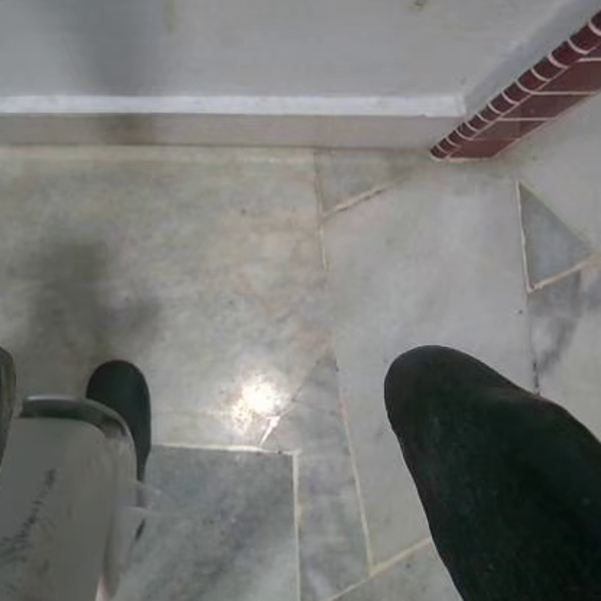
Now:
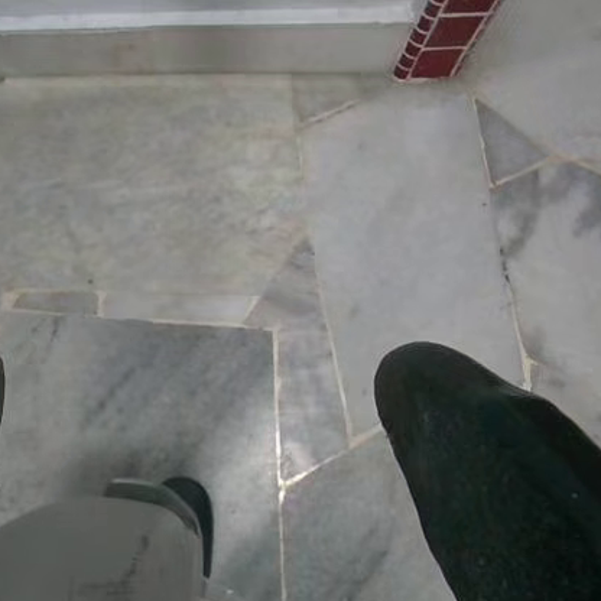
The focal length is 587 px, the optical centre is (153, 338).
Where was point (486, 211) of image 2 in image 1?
[521, 320]
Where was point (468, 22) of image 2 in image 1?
[528, 123]
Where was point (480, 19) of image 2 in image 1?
[542, 122]
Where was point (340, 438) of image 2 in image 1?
[360, 567]
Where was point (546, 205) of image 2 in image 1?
[586, 313]
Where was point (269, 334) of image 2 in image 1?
[289, 459]
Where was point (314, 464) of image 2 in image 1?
[334, 593]
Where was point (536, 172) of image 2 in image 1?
[578, 274]
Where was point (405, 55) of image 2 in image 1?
[447, 140]
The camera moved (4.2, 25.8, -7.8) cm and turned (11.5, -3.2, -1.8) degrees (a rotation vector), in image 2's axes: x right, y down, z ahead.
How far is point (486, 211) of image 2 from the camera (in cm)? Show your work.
Same point in image 1: (521, 320)
Lens distortion: small
Without the rotation = (521, 320) rotated by (-11.5, 3.2, 1.8) degrees = (574, 453)
Shift in y = 453 − 211 = 242 px
Pixels from centre = 453 − 338 = 115 px
Depth = (focal length × move down − pixels from centre × move ahead) / shift = (587 × 25.8 − 115 × (-7.8)) / 242 = (15144.6 − (-897)) / 242 = 16041.6 / 242 = 66.3 cm
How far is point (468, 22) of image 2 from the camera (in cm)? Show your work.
Same point in image 1: (528, 123)
Lens distortion: small
Without the rotation = (528, 123) rotated by (-11.5, 3.2, 1.8) degrees = (560, 256)
Shift in y = 256 − 22 = 234 px
Pixels from centre = 256 − 338 = -82 px
Depth = (focal length × move down − pixels from centre × move ahead) / shift = (587 × 25.8 − (-82) × (-7.8)) / 234 = (15144.6 − 639.6) / 234 = 14505 / 234 = 62.0 cm
